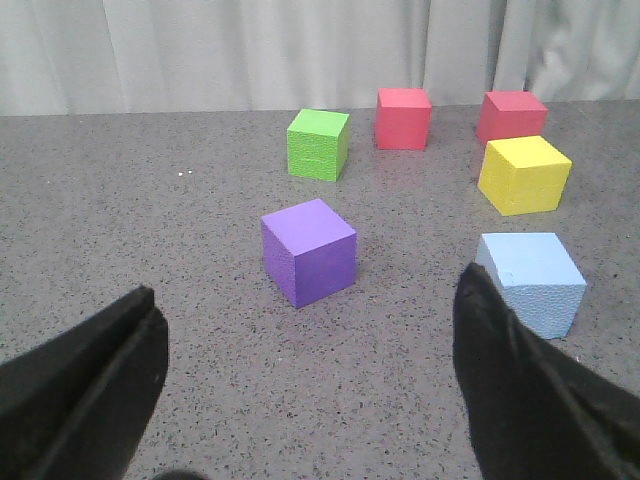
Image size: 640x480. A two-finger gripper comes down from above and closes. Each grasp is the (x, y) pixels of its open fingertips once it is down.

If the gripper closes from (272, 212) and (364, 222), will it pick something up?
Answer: No

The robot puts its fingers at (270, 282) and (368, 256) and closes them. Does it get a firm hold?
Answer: Yes

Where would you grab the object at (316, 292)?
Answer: [[258, 248], [360, 258]]

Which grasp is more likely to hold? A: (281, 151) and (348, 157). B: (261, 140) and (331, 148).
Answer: A

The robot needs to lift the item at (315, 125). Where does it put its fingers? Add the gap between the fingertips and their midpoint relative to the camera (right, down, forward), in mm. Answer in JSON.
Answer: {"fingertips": [[286, 142], [352, 150]], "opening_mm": 81, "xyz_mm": [-2, -85, 584]}

